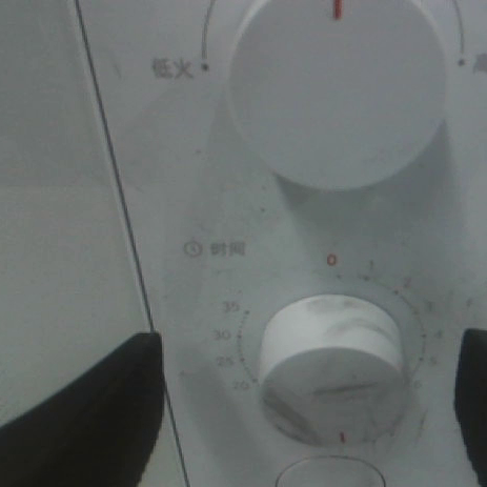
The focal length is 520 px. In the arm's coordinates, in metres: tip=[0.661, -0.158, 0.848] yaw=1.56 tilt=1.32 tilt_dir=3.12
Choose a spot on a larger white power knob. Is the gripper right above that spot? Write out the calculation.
Larger white power knob: pixel (337, 88)
Spot straight below the gripper: (310, 368)
Error right in the image ≈ 0.001 m
Error up in the image ≈ 0.004 m
Image right, in the arm's axes = (cos(yaw), sin(yaw)) = (cos(1.56), sin(1.56)) = (0.011, 1.000)
Image up, in the arm's axes = (-sin(yaw), cos(yaw)) = (-1.000, 0.011)
Move = error right · image right + error up · image up = 0.001 · (0.011, 1.000) + 0.004 · (-1.000, 0.011) = (-0.004, 0.001) m
Target = tip + move = (0.661, -0.158) + (-0.004, 0.001) = (0.657, -0.157) m
Length of the move = √((-0.004)² + 0.001²) = 0.004 m
Lined up (within 0.02 m)? 0.004 < 0.02, so yes
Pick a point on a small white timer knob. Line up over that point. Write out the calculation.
Small white timer knob: pixel (331, 363)
Spot straight below the gripper: (310, 368)
Error right in the image ≈ 0.004 m
Error up in the image ≈ 0.000 m
Image right, in the arm's axes = (cos(yaw), sin(yaw)) = (cos(1.56), sin(1.56)) = (0.011, 1.000)
Image up, in the arm's axes = (-sin(yaw), cos(yaw)) = (-1.000, 0.011)
Move = error right · image right + error up · image up = 0.004 · (0.011, 1.000) + 0.000 · (-1.000, 0.011) = (0.000, 0.004) m
Target = tip + move = (0.661, -0.158) + (0.000, 0.004) = (0.661, -0.154) m
Length of the move = √(0.000² + 0.004²) = 0.004 m
Lined up before moving (within 0.02 m)? 0.004 < 0.02, so yes
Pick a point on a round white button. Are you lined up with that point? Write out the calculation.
Round white button: pixel (330, 485)
Spot straight below the gripper: (310, 368)
Error right in the image ≈ 0.009 m
Error up in the image ≈ 0.012 m, ignoring height (the point only appears below the landing spot because of the viewpoint)
Image right, in the arm's axes = (cos(yaw), sin(yaw)) = (cos(1.56), sin(1.56)) = (0.011, 1.000)
Image up, in the arm's axes = (-sin(yaw), cos(yaw)) = (-1.000, 0.011)
Move = error right · image right + error up · image up = 0.009 · (0.011, 1.000) + 0.012 · (-1.000, 0.011) = (-0.012, 0.009) m
Target = tip + move = (0.661, -0.158) + (-0.012, 0.009) = (0.649, -0.149) m
Length of the move = √((-0.012)² + 0.009²) = 0.015 m
Lined up (within 0.02 m)? 0.015 < 0.02, so yes
